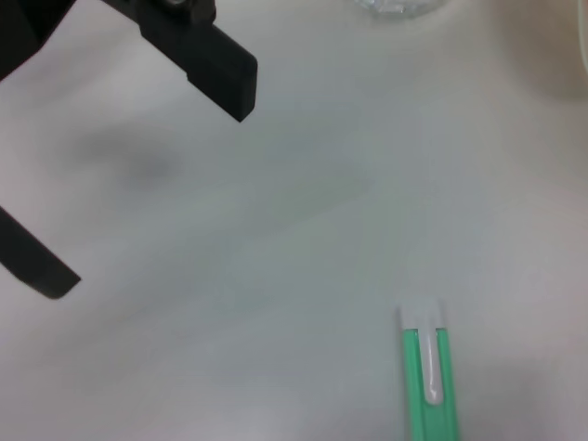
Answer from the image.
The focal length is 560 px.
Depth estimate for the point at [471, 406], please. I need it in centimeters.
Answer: 19.3 cm.
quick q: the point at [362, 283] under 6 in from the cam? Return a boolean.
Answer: False
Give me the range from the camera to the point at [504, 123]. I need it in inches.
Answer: 9.1 in.
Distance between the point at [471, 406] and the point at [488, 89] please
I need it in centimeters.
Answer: 12.8 cm.
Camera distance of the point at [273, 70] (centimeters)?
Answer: 25.1 cm.
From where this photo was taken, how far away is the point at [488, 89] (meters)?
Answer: 0.237 m.
